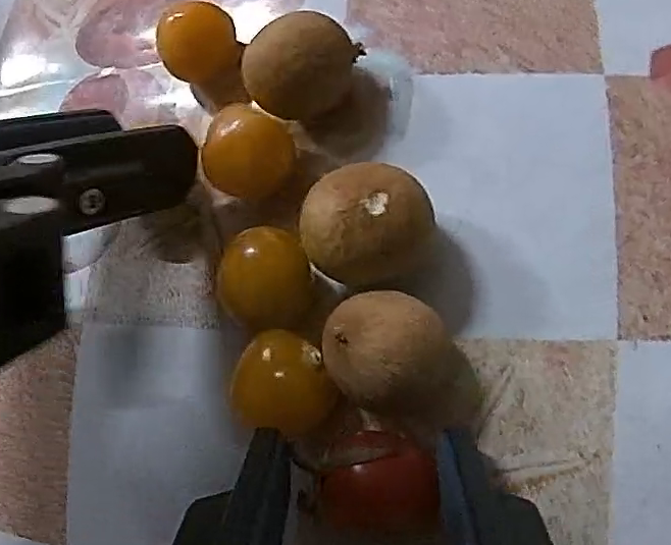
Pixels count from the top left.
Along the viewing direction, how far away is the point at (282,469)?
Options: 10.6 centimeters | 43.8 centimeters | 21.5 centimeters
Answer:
10.6 centimeters
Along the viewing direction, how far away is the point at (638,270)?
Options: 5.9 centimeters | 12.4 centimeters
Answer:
12.4 centimeters
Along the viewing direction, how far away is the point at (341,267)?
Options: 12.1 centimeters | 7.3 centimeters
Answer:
12.1 centimeters
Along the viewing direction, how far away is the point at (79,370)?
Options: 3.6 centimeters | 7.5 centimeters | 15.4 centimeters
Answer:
15.4 centimeters
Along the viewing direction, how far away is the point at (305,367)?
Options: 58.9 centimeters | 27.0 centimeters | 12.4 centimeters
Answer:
12.4 centimeters
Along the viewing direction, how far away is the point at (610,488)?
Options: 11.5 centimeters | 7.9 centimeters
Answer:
11.5 centimeters
